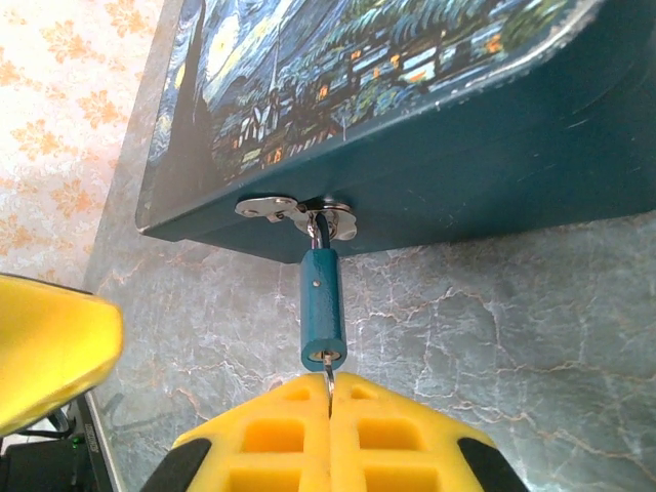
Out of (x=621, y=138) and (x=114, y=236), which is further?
(x=114, y=236)

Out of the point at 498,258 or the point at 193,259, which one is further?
the point at 193,259

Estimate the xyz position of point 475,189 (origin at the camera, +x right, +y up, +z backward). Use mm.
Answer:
(35, 13, -98)

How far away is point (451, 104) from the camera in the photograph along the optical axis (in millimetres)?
61

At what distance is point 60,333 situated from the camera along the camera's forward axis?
0.413 ft

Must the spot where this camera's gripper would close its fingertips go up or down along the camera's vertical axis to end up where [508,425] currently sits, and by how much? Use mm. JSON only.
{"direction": "down", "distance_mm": 19}

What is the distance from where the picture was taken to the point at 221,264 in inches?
10.69

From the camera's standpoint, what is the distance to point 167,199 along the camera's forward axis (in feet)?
0.471

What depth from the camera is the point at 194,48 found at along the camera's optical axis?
16.7cm

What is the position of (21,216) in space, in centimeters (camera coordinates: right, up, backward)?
(-44.6, 3.7, -56.9)

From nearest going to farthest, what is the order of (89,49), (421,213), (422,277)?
1. (421,213)
2. (422,277)
3. (89,49)

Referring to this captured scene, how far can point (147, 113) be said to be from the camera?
504 mm

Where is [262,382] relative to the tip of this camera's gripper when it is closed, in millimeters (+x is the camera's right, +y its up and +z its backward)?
(-37, -39, -117)

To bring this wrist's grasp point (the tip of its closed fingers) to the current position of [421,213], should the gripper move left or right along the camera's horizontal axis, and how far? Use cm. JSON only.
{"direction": "right", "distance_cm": 2.6}

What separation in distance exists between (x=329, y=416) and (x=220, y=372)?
0.192 meters

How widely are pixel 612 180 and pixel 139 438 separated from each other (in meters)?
0.356

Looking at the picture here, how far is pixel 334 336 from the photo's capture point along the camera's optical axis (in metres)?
0.090

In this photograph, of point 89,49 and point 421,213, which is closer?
point 421,213

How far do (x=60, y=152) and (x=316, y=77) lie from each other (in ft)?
2.092

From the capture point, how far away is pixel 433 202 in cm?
10.8

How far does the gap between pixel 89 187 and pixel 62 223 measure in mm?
68

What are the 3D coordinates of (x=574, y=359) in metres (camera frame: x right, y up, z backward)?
(0.066, -0.032, -0.108)

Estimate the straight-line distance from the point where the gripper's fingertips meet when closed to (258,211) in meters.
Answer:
0.053

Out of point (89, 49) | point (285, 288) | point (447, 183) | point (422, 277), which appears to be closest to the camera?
point (447, 183)

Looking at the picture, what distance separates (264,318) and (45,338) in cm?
11.1

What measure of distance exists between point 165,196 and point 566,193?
127 mm

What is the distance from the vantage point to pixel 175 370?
29.1 cm
